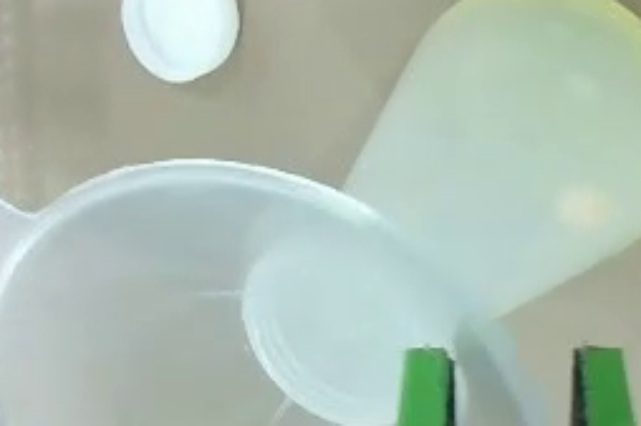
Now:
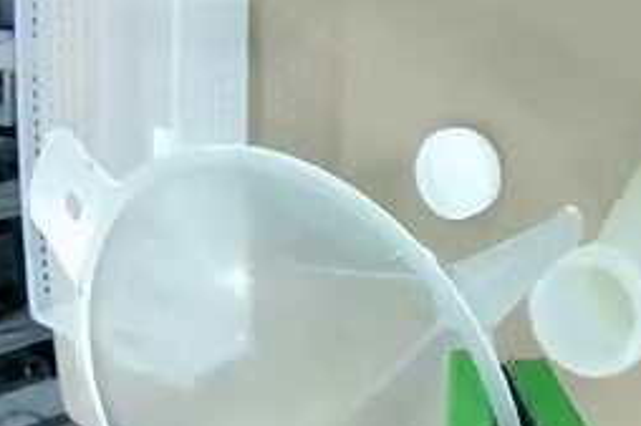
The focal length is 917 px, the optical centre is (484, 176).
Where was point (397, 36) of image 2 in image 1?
out of view
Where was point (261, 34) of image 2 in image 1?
out of view
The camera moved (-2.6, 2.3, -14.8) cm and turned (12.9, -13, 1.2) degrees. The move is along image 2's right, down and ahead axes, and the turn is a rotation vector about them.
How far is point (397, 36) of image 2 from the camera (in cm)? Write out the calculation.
Same point in image 1: out of view, so can't triangulate
Depth ≈ 55.6 cm
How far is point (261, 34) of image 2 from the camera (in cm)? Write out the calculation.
Same point in image 1: out of view, so can't triangulate
Depth ≈ 61.7 cm
